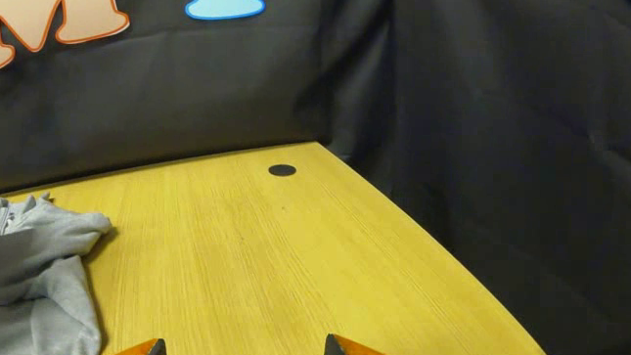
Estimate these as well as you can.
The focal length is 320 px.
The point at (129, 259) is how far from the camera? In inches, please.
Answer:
13.5 in from the camera.
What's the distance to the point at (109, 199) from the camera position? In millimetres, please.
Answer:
Its depth is about 480 mm.
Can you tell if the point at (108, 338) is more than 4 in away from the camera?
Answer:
yes
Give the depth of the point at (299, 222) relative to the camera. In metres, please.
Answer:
Roughly 0.449 m from the viewpoint.
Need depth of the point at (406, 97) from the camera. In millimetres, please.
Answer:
Around 807 mm.
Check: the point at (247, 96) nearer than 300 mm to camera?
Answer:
no
